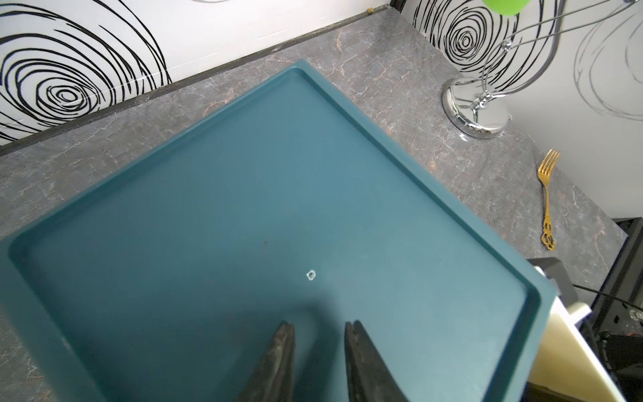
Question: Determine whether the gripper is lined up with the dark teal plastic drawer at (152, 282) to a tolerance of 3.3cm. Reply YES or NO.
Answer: NO

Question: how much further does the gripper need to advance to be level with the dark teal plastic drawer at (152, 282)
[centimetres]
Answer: 1.2cm from the fingertips.

